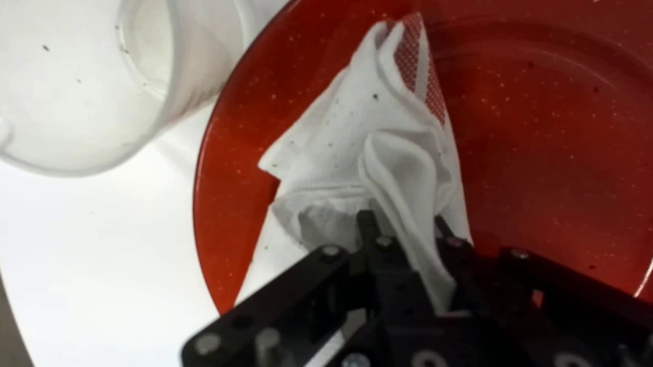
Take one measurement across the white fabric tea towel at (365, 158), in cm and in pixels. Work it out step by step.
Real size: about 8.4 cm
Endpoints: (264, 153), (459, 164)
Size in pixels = sqrt((459 - 264)^2 + (164 - 153)^2) = 195 px
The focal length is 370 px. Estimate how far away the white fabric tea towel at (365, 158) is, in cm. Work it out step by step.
Depth = focal length * real size / size in pixels = 370 * 8.4 / 195 = 15.9 cm
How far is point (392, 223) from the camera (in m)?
0.136
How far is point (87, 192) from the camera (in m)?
0.215
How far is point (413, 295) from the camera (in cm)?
9.4
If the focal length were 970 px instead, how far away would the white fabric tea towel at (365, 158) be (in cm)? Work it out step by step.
Depth = focal length * real size / size in pixels = 970 * 8.4 / 195 = 41.8 cm
